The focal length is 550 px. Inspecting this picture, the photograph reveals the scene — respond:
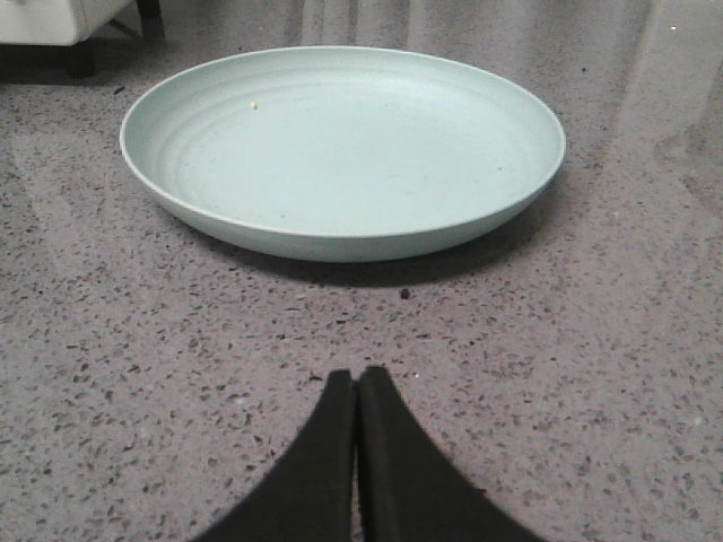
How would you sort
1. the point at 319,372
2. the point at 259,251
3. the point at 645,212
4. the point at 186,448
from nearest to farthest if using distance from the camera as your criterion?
the point at 186,448, the point at 319,372, the point at 259,251, the point at 645,212

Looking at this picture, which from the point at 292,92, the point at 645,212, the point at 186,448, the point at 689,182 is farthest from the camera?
the point at 292,92

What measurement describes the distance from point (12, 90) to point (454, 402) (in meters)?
0.329

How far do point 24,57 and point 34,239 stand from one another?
0.761 ft

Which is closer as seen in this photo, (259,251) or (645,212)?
(259,251)

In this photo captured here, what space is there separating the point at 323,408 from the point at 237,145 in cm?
21.5

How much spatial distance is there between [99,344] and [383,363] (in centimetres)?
9.1

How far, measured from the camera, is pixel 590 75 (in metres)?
0.395

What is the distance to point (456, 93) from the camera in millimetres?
319

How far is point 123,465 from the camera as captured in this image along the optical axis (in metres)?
0.145

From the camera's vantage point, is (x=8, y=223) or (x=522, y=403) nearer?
(x=522, y=403)

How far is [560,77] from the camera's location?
1.277 ft

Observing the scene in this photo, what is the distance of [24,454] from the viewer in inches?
5.79

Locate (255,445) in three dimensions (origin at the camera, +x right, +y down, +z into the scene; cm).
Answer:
(-3.0, 5.1, 15.1)

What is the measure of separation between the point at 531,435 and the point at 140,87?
1.020ft

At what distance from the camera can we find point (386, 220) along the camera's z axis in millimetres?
233

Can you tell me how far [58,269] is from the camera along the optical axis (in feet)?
0.680

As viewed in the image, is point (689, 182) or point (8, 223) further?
point (689, 182)

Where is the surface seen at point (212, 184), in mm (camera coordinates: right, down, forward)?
(-70, -34, 252)

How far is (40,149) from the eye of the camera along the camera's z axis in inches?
11.00

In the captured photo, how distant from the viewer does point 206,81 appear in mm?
304

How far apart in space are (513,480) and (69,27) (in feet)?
1.088

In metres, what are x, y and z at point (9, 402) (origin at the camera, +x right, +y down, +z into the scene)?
(-0.102, 0.041, 0.160)
